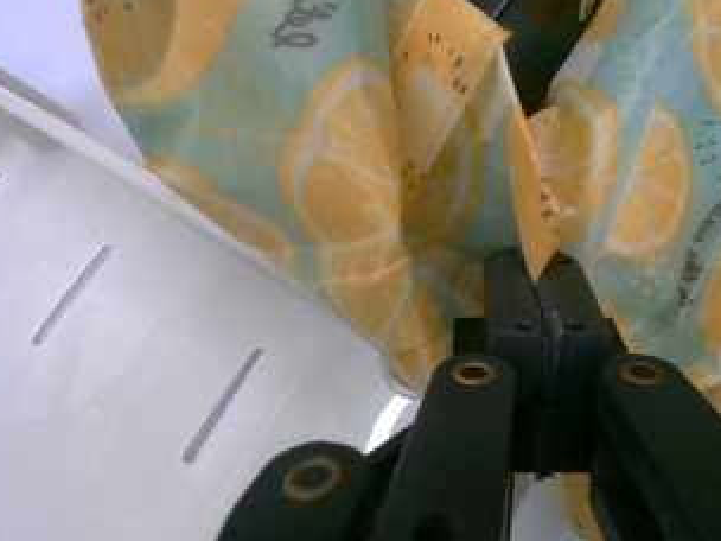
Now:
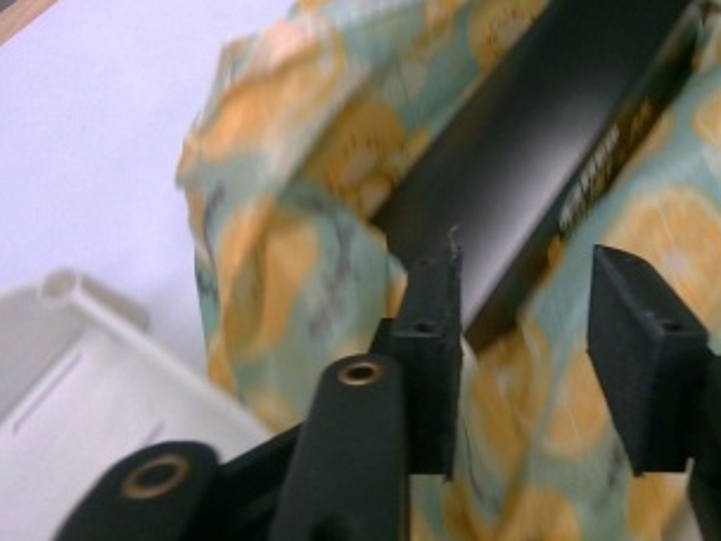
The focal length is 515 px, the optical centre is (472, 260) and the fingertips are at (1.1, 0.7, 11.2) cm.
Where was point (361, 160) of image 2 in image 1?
out of view
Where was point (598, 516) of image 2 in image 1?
[659, 335]
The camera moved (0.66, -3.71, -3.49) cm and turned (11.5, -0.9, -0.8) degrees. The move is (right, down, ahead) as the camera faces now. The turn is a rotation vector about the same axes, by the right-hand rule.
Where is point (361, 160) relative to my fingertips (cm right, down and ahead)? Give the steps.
Same point in image 1: out of view, so can't triangulate
Depth ≈ 18.2 cm
Right of the camera = (x - centre x) × depth / focal length = (361 - 472) × 18.2 / 515 = -3.9 cm
Down from the camera = (y - centre y) × depth / focal length = (160 - 260) × 18.2 / 515 = -3.5 cm
From the fingertips = (right, down, depth) - fingertips = (-3.9, -3.5, 18.2) - (1.1, 0.7, 11.2) = (-5.0, -4.2, 7.0) cm
Between the fingers? no
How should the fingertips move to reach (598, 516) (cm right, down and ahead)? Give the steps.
Same point in image 1: (659, 335)
Lens distortion: small
With the camera's turn undone = (659, 335) rotated by (-11.5, 0.9, 0.8) degrees = (676, 449)
Disparity in x = 676 - 598 = 78 px
Pixels from centre = 676 - 472 = 204 px
Depth = (focal length × move right - pixels from centre × move ahead) / disparity = (515 × 0.66 - 204 × (-3.49)) / 78 = (339.9 - (-711.96)) / 78 = 1051.86 / 78 = 13.5 cm
Right of the camera = (x - centre x) × depth / focal length = (598 - 472) × 13.5 / 515 = 3.3 cm
Down from the camera = (y - centre y) × depth / focal length = (516 - 260) × 13.5 / 515 = 6.7 cm
From the fingertips = (right, down, depth) - fingertips = (3.3, 6.7, 13.5) - (1.1, 0.7, 11.2) = (2.2, 6.0, 2.3) cm
Between the fingers? no
